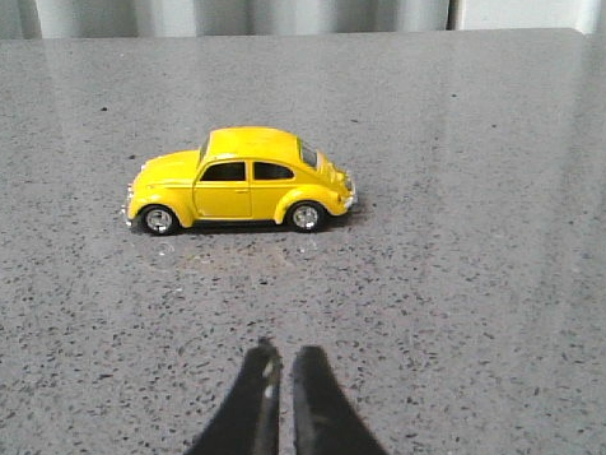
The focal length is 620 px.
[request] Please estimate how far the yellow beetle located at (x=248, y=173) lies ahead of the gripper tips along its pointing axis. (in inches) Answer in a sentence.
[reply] Projected onto the approach axis, the distance from the fingertips to the yellow beetle located at (x=248, y=173) comes to 6.8 in.
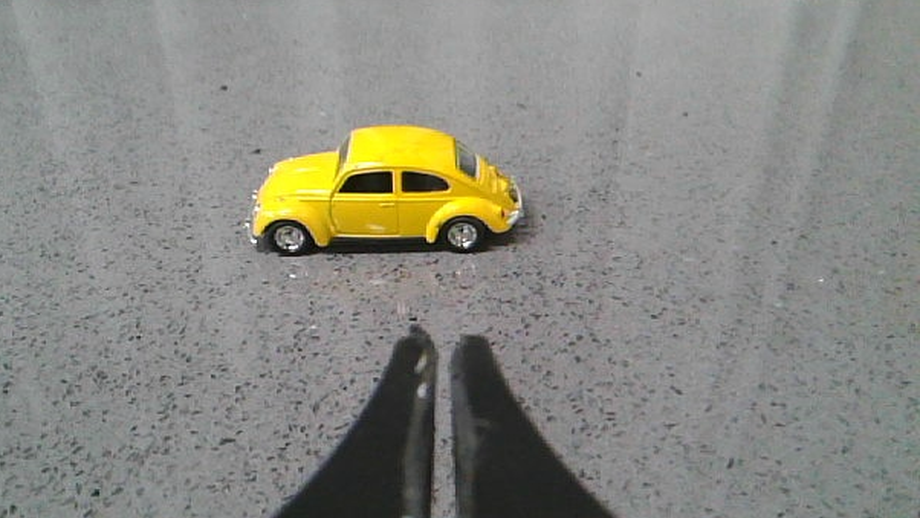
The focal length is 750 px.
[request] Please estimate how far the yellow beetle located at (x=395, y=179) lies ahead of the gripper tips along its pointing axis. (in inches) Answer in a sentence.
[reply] Projected onto the approach axis, the distance from the fingertips to the yellow beetle located at (x=395, y=179) comes to 6.7 in.
